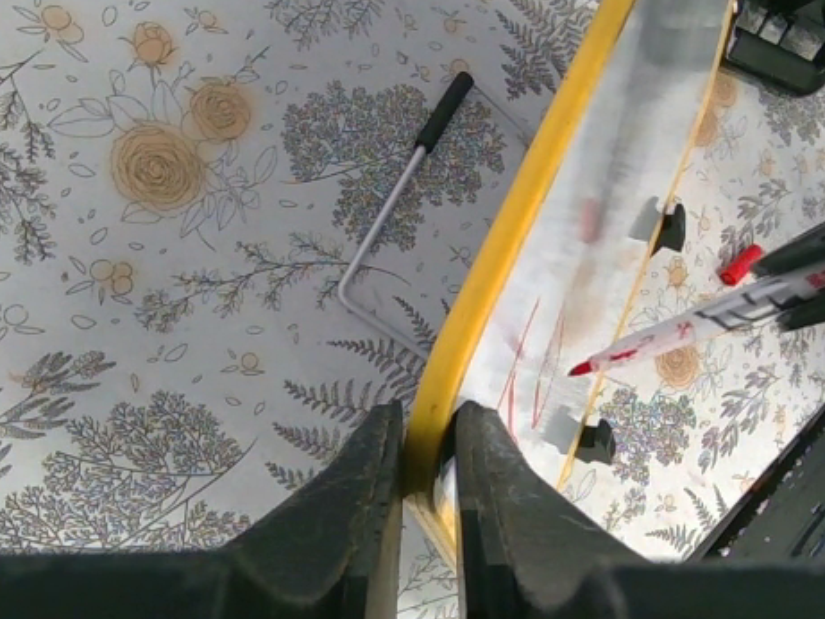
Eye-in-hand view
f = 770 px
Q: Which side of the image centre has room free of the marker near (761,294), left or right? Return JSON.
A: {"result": "left"}
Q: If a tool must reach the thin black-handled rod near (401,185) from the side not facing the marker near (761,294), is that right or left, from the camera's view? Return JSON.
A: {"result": "left"}
